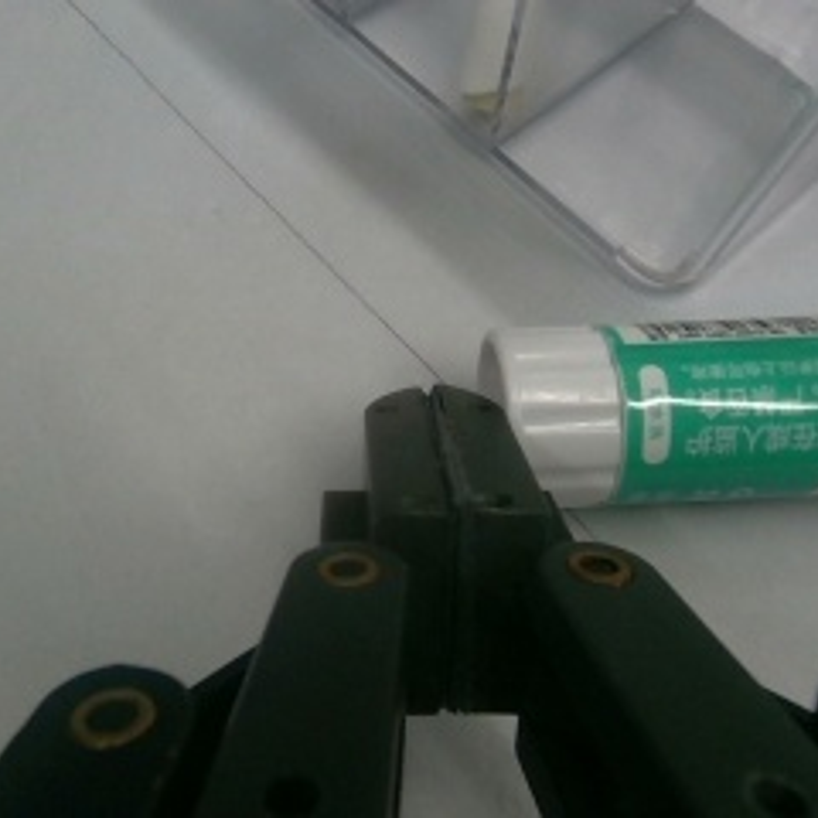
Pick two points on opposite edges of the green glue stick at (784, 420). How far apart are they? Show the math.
Real size ≈ 2.3 cm
Opposite edges: (780, 319), (788, 496)
Apparent size = √((788 - 780)² + (496 - 319)²) = 177 px
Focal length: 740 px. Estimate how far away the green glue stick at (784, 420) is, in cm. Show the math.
Depth = focal length · real size / apparent size = 740 · 2.3 / 177 = 9.6 cm
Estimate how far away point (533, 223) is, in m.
0.130
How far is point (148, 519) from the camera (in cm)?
11.1
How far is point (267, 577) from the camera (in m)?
0.107
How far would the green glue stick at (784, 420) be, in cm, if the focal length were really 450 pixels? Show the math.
Depth = focal length · real size / apparent size = 450 · 2.3 / 177 = 5.8 cm
